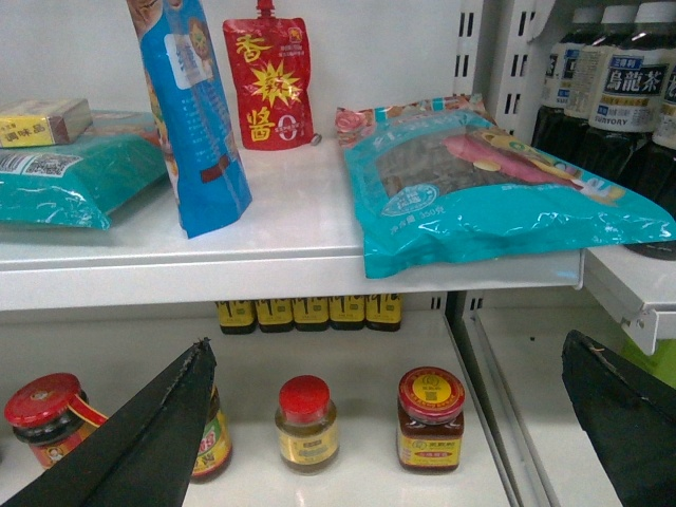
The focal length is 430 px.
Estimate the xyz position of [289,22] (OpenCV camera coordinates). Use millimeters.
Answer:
(-66, -285, 497)

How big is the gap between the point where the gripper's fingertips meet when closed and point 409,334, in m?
0.620

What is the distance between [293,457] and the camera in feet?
1.557

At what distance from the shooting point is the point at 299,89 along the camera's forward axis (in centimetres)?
53.2

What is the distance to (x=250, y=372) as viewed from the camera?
0.633m

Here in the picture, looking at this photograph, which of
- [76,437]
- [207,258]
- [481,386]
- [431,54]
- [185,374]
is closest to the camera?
[185,374]

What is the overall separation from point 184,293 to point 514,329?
58.1cm

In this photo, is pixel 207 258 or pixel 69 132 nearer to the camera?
pixel 207 258

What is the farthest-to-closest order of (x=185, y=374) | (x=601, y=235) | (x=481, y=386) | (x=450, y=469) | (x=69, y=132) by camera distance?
(x=481, y=386), (x=450, y=469), (x=69, y=132), (x=601, y=235), (x=185, y=374)

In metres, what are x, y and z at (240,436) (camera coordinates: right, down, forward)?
(-0.134, 0.218, 0.535)

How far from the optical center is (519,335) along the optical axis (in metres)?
0.702

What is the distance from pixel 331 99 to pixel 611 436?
1.843 ft

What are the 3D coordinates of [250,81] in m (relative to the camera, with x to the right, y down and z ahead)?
(-0.115, -0.221, 0.512)

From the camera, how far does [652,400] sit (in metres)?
0.075

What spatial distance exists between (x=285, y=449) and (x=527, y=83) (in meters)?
0.565

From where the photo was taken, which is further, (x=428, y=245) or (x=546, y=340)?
(x=546, y=340)

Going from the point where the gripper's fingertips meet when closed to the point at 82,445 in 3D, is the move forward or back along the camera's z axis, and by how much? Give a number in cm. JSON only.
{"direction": "back", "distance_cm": 3.2}

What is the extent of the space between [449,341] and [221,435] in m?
0.385

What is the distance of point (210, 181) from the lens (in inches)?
12.50

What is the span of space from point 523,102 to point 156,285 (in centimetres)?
53.9

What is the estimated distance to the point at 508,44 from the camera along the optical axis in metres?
0.559

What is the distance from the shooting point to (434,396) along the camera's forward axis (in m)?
0.452

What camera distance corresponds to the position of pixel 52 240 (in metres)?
0.326

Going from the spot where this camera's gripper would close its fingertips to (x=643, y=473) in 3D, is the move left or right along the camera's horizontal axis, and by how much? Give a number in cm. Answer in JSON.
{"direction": "right", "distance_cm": 4.7}

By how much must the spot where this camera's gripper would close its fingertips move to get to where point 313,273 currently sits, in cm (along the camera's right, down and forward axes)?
(-3.2, -1.6, 20.4)

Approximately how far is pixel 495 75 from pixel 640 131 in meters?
0.238

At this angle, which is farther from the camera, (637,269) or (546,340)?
(546,340)
